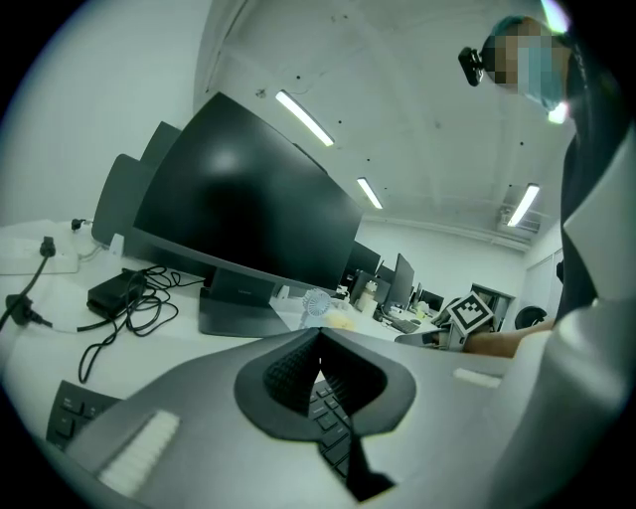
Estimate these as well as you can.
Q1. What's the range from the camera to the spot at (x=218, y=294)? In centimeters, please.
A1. 32.3 centimeters, roughly.

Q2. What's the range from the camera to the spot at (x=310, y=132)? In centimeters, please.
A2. 271.3 centimeters, roughly.

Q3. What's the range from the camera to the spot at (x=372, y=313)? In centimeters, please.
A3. 85.4 centimeters, roughly.

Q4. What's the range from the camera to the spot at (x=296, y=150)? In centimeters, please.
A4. 31.5 centimeters, roughly.

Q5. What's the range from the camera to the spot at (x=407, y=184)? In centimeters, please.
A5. 321.3 centimeters, roughly.

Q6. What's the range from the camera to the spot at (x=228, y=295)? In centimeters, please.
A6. 33.9 centimeters, roughly.

